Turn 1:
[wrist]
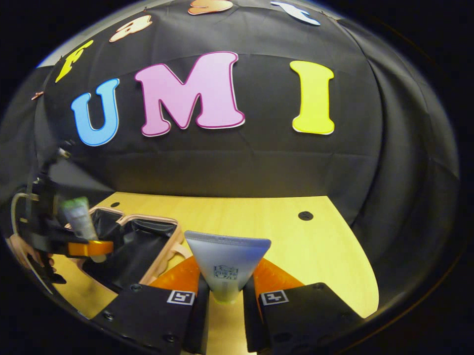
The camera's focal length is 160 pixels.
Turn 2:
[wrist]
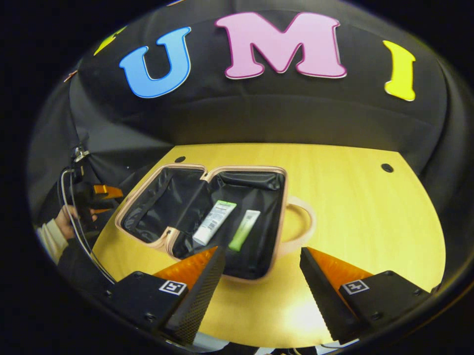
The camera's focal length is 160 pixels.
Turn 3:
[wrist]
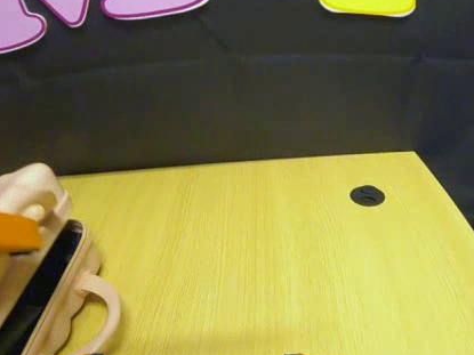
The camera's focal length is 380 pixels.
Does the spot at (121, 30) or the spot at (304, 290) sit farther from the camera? The spot at (121, 30) is further away.
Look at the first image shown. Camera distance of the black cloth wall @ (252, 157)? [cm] Looks like 53.8 cm.
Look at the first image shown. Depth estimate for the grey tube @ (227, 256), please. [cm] Roughly 7.7 cm.
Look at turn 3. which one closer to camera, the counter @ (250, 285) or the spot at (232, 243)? Looks like the counter @ (250, 285).
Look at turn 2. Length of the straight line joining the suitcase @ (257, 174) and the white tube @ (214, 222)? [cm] It comes to 18.8 cm.
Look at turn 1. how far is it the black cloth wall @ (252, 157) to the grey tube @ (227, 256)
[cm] That's roughly 48.1 cm.
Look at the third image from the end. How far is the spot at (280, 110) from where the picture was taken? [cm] The camera is 45.3 cm from the spot at (280, 110).
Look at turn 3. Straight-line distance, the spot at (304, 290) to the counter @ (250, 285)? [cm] Somewhere around 6.5 cm.
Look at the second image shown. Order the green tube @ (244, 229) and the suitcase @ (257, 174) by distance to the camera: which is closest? The green tube, by the look of it.
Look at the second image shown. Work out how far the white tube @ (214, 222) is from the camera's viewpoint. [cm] Its depth is about 36.0 cm.
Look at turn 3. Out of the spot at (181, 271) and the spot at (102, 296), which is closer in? Should be the spot at (102, 296).
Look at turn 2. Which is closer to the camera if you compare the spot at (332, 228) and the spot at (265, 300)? The spot at (265, 300), it seems.
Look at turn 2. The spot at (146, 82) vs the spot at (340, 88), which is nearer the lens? Should be the spot at (340, 88).
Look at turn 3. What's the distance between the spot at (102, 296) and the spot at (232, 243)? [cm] roughly 19.7 cm
